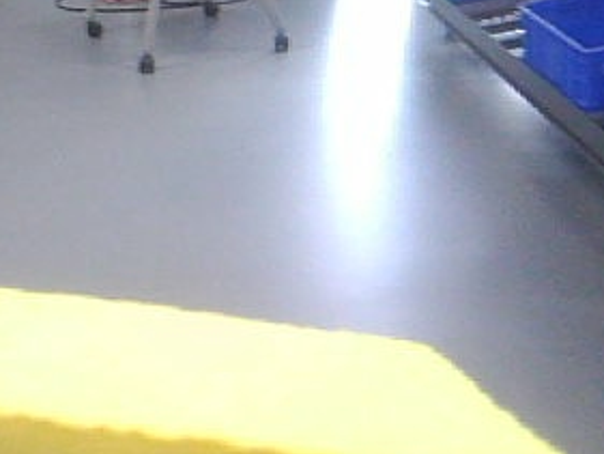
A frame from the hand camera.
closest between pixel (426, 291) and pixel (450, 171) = pixel (426, 291)
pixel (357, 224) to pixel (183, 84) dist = 1.08 m
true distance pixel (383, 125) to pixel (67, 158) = 0.91 m
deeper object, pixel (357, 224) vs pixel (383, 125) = pixel (383, 125)
